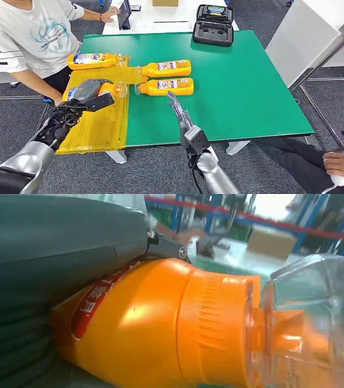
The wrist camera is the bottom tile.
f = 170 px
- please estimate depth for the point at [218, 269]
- 66.4 centimeters
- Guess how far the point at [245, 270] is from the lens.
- 73.3 centimeters
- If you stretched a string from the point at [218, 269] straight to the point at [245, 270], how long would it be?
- 15.0 centimeters
